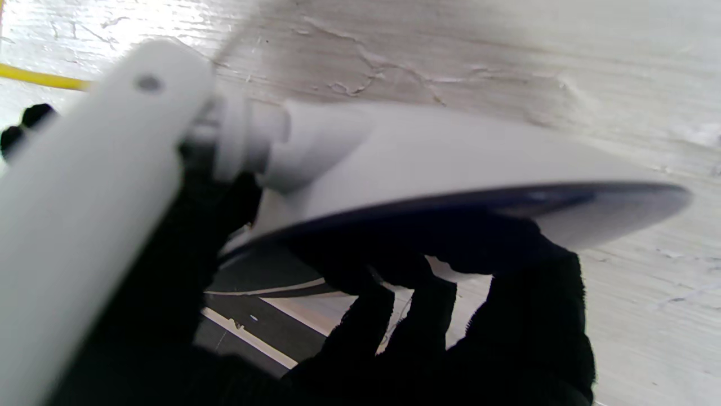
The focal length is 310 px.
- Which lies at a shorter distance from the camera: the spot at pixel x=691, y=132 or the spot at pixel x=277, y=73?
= spot at pixel x=691, y=132
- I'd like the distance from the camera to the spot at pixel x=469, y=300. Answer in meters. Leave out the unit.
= 0.223
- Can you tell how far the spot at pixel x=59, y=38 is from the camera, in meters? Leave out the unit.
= 0.199
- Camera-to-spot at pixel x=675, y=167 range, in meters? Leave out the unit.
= 0.104
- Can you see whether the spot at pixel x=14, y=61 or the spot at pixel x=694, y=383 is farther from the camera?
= spot at pixel x=14, y=61
